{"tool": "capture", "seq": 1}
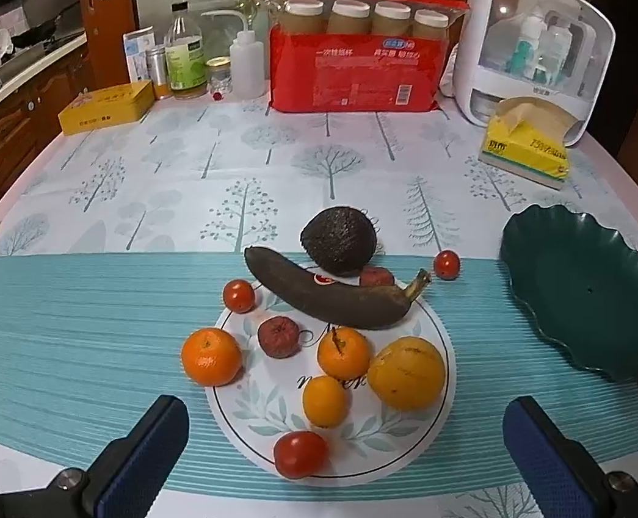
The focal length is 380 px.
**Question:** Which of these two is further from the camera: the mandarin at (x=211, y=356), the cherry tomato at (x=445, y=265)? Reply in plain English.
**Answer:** The cherry tomato is more distant.

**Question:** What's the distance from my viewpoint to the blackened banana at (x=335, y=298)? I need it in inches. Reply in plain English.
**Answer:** Depth: 11 inches.

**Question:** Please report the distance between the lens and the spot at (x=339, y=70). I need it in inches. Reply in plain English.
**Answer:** The camera is 21 inches from the spot at (x=339, y=70).

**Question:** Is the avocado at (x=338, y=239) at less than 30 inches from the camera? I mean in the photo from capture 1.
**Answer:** Yes

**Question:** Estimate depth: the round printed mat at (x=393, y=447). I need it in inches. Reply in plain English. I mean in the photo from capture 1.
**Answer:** About 9 inches.

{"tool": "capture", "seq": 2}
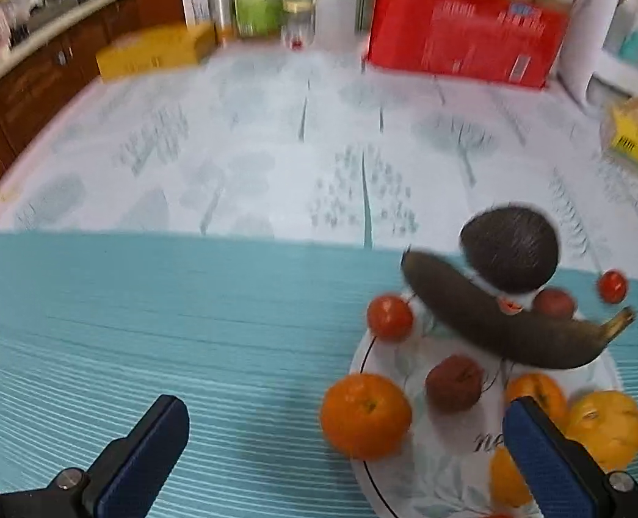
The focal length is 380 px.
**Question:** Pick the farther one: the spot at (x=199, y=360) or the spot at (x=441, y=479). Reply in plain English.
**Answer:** The spot at (x=199, y=360), by depth.

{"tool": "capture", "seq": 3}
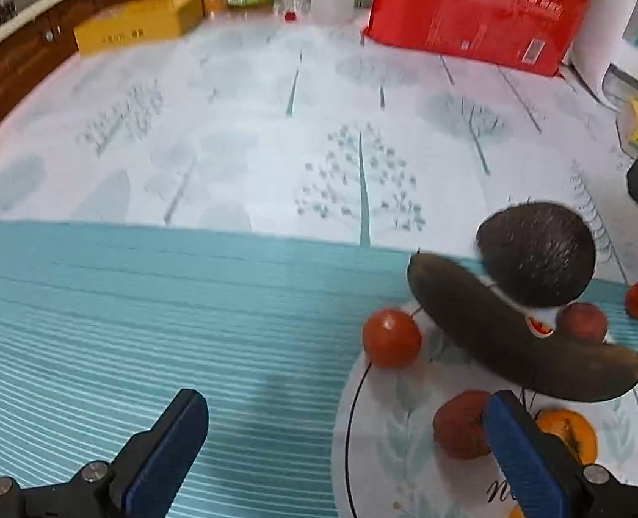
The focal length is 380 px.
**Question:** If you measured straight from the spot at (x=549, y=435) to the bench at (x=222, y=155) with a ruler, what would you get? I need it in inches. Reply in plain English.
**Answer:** Around 10 inches, point to point.

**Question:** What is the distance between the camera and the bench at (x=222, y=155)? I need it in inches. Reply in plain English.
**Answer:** The bench at (x=222, y=155) sits about 10 inches away.

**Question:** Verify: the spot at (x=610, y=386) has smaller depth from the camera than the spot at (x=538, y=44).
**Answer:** Yes

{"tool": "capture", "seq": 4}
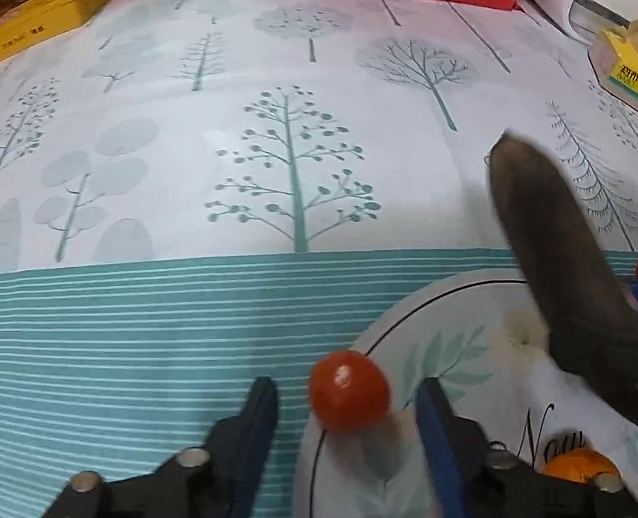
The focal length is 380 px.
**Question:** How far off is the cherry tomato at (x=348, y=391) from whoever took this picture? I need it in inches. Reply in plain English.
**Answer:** Depth: 4 inches.

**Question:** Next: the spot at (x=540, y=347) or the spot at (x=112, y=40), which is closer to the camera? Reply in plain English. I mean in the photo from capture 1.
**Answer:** The spot at (x=540, y=347), by the look of it.

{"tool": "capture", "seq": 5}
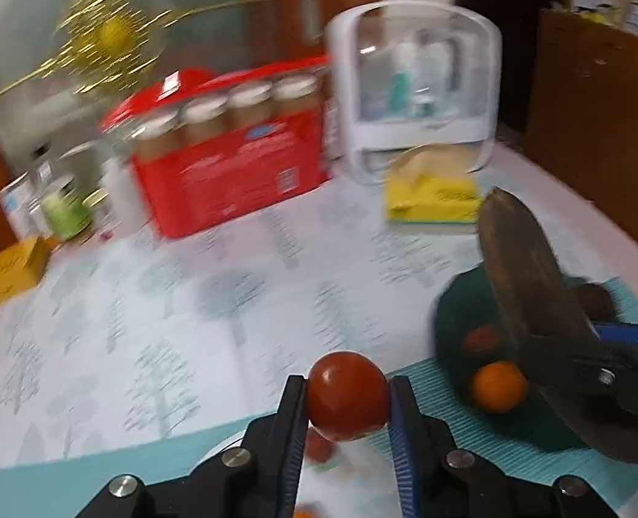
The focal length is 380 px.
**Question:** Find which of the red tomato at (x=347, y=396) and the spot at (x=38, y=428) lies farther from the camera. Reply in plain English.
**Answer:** It's the spot at (x=38, y=428).

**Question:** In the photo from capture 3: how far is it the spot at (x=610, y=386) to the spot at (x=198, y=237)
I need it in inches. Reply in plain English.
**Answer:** Somewhere around 10 inches.

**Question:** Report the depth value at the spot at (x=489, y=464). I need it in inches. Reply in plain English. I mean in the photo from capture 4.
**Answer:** Its depth is about 3 inches.

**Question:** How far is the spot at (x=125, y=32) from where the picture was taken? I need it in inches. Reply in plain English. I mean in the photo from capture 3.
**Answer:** Roughly 16 inches.

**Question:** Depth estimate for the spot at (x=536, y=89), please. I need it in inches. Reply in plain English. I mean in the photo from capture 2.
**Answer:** Its depth is about 18 inches.

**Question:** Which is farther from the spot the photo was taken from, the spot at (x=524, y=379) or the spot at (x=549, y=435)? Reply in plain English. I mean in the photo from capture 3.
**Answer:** The spot at (x=524, y=379) is further away.

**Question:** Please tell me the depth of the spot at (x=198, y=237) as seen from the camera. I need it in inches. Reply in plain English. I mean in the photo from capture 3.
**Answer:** Roughly 9 inches from the viewpoint.

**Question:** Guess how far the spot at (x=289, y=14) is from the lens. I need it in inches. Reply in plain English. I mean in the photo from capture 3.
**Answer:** Estimated at 18 inches.

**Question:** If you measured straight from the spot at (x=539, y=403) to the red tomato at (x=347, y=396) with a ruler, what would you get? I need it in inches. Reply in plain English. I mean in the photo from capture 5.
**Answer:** Best guess: 11 inches.

